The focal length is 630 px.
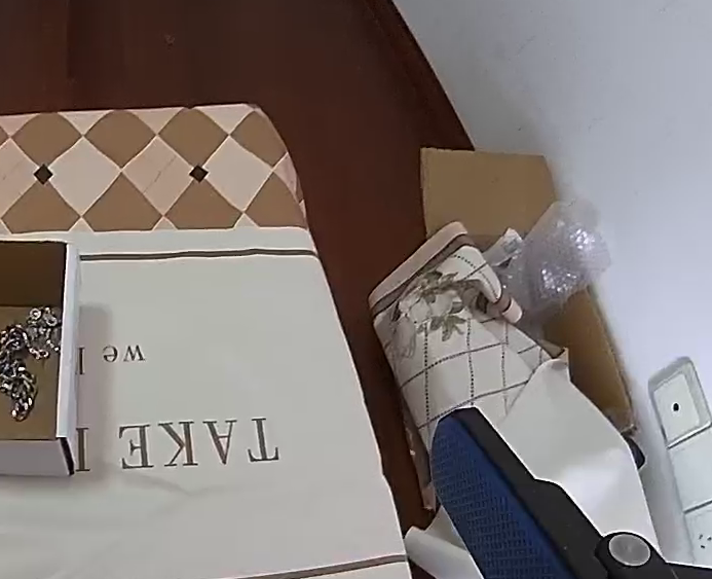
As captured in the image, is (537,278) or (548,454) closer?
(548,454)

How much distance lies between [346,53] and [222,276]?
105.4cm

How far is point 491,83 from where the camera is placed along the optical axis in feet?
3.57

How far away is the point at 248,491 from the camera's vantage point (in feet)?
1.19

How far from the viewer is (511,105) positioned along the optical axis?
1038 mm

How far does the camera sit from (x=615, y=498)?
0.71m

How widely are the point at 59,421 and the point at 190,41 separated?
113.6 centimetres

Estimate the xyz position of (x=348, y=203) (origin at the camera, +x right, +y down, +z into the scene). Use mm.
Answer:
(-11, -151, 1116)

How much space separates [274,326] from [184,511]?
140mm

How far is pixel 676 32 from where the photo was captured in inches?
27.10

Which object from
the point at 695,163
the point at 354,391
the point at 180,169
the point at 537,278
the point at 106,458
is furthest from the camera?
the point at 537,278

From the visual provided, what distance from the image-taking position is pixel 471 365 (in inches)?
29.68

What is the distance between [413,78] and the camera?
132.0 centimetres

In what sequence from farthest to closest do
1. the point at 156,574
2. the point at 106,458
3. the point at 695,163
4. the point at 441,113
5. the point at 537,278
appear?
the point at 441,113 → the point at 537,278 → the point at 695,163 → the point at 106,458 → the point at 156,574

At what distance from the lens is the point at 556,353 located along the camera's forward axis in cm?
88.2

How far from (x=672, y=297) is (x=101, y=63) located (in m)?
1.09

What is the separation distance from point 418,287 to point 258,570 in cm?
49.1

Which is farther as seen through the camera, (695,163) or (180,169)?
(695,163)

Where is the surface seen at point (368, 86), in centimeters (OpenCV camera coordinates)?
(3.9, -42.4, 130.9)

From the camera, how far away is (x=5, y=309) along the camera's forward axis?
36.5cm

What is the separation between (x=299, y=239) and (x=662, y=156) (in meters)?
0.55

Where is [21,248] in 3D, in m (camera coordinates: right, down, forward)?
(-0.189, -0.022, 0.324)

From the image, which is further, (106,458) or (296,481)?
(296,481)
